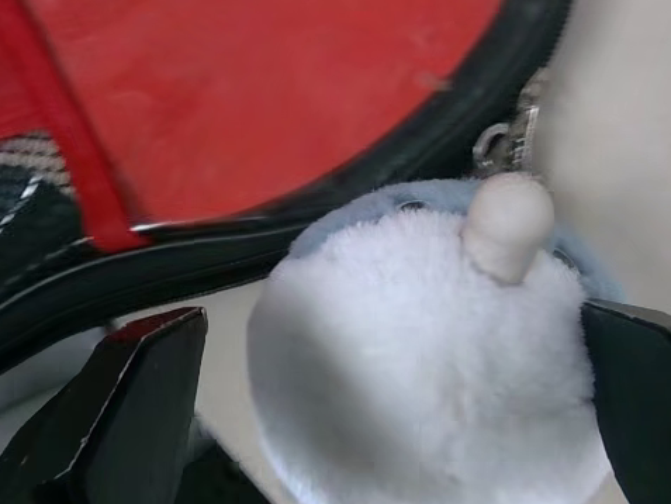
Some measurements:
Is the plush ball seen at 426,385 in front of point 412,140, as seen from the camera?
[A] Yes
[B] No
A
